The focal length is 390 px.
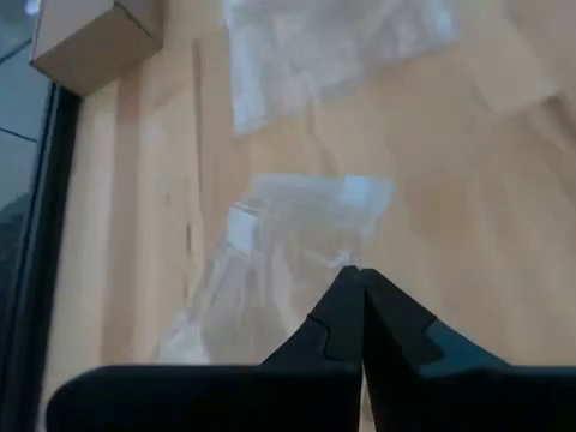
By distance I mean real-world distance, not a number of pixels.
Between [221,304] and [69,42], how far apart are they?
0.919ft

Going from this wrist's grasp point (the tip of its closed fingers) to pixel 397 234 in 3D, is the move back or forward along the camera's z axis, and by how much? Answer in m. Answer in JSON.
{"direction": "forward", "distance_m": 0.086}

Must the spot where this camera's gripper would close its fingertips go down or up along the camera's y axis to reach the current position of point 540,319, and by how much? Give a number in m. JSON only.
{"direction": "down", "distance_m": 0.023}

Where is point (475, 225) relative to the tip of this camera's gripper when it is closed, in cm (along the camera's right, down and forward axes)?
(6.8, -1.6, 6.8)

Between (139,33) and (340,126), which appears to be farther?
(139,33)

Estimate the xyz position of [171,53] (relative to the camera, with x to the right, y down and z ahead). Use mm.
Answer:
(-104, -146, 362)

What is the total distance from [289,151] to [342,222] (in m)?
0.065

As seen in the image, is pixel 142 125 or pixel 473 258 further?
pixel 142 125

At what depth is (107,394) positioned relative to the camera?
0.120 feet

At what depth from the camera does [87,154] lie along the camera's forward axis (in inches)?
14.43

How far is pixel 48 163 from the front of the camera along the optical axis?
14.15 inches

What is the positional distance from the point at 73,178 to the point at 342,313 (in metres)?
0.355

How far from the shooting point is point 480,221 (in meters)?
0.175

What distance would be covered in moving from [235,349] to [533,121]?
194mm

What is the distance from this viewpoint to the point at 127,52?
369 millimetres

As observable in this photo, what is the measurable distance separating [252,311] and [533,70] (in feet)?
0.650

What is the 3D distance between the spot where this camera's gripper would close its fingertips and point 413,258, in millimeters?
87

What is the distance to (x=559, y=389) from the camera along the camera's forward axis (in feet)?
0.107

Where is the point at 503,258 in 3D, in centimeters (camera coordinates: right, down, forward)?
(9.6, 1.9, 16.4)

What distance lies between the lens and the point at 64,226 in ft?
1.121

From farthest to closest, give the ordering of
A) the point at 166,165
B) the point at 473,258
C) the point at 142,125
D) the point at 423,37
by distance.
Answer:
the point at 142,125 → the point at 166,165 → the point at 423,37 → the point at 473,258

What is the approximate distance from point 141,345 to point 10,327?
0.114m

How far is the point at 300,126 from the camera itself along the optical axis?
254 mm

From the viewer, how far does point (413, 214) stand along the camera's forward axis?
193 mm

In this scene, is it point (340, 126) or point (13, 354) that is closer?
point (340, 126)

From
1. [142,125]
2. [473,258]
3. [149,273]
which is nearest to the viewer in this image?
[473,258]

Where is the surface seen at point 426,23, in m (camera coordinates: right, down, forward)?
(0.087, -0.120, 0.235)
